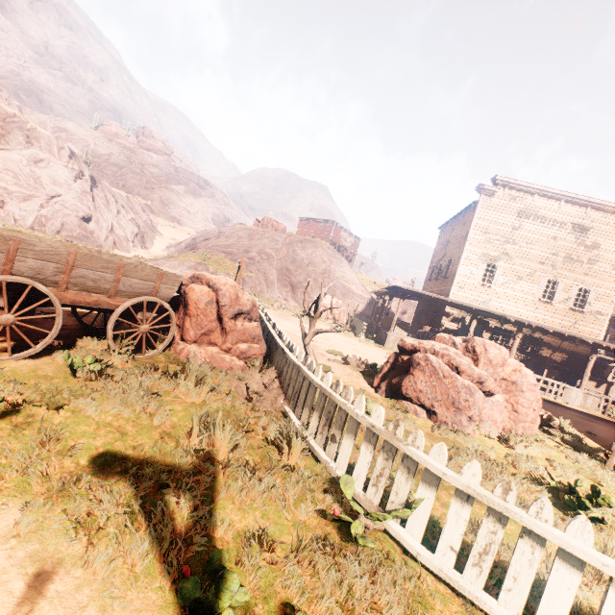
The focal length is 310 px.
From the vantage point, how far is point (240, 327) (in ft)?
20.9

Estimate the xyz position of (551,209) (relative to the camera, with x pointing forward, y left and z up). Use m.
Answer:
(20.42, -16.18, 6.48)

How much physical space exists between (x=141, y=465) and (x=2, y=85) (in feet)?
321

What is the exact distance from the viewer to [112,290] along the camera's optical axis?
4980mm

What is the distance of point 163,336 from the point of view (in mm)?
5734

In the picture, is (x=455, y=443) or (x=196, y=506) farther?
(x=455, y=443)

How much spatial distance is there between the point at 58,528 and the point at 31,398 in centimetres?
182

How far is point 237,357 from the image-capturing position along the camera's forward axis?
6.32 meters

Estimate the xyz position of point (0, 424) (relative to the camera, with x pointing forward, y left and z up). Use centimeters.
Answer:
(288, 287, -109)

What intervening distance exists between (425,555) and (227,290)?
500 cm

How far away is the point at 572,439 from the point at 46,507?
447 inches

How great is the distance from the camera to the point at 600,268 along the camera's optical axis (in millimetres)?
20188

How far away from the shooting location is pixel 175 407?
4.10 meters

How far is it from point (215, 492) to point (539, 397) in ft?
25.4

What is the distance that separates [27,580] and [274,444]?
250cm

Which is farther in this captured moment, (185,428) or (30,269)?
(30,269)

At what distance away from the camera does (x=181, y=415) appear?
13.1ft

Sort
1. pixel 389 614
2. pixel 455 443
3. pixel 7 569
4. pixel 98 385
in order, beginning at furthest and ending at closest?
pixel 455 443
pixel 98 385
pixel 389 614
pixel 7 569

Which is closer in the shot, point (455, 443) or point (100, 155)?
point (455, 443)

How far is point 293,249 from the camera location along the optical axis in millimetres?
35188

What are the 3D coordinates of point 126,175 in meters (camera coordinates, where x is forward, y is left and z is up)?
(56.97, 33.56, 24.48)

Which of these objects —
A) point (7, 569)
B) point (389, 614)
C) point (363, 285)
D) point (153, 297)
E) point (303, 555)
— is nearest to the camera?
point (7, 569)

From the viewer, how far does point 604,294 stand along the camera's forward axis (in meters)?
20.2
